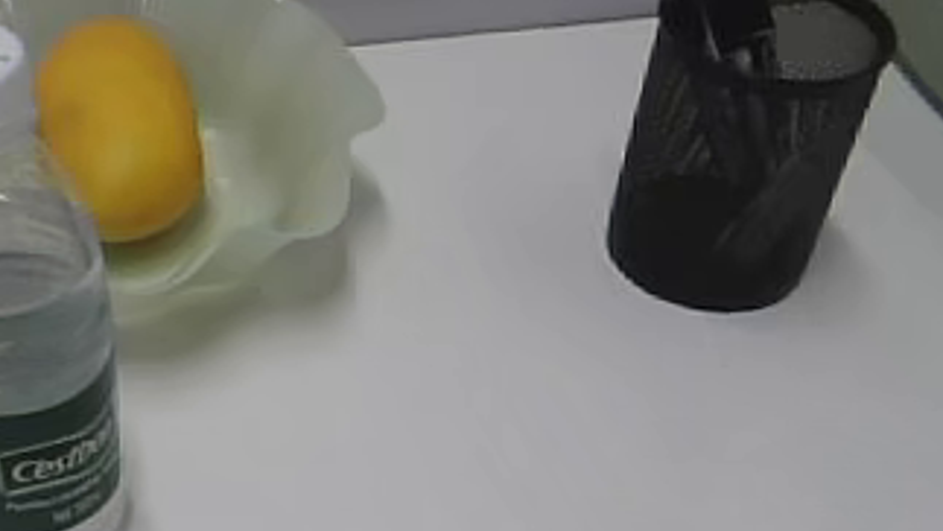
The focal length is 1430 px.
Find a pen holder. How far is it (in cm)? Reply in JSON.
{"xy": [745, 161], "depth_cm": 48.0}
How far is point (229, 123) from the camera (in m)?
0.571
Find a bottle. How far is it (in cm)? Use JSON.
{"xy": [7, 325], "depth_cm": 34.8}
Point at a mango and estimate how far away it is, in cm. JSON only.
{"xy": [121, 121], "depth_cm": 51.0}
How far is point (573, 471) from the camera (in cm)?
46.0
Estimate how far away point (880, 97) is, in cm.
63.7
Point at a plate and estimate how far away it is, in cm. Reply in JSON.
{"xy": [308, 106], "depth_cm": 53.9}
